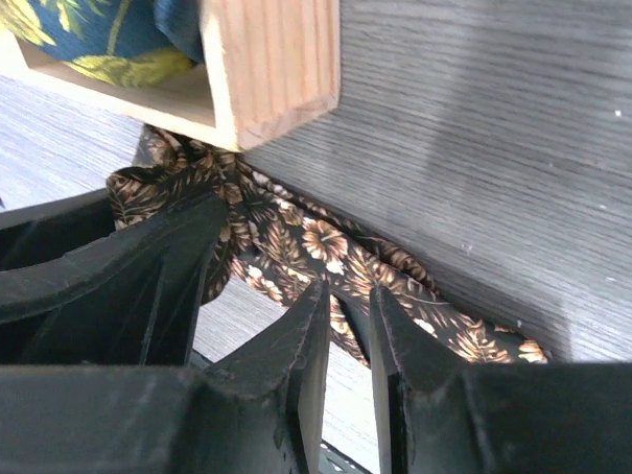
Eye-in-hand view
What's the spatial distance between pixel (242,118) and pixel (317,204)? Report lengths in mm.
Best guess: 73 millimeters.

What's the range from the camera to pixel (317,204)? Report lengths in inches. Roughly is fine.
About 7 inches.

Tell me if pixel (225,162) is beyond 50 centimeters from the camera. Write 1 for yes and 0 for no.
0

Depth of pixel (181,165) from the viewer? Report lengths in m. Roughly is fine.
It's about 0.20 meters away.

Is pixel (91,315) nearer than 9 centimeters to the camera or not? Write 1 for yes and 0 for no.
0

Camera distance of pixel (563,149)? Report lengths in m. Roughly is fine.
0.12 meters or so.

